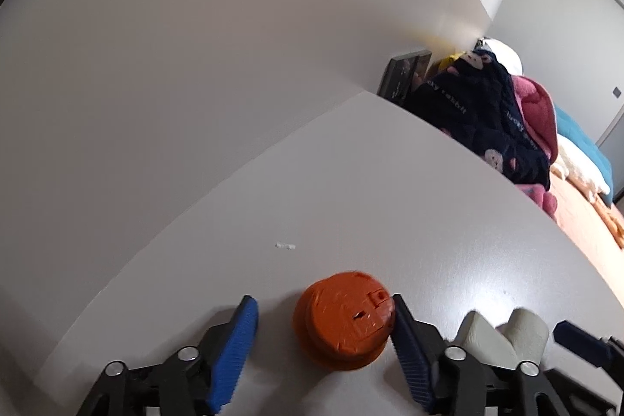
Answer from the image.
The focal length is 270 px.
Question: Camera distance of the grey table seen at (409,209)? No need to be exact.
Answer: 18 centimetres

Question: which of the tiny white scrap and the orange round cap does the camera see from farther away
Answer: the tiny white scrap

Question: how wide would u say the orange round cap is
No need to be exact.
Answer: 4 centimetres

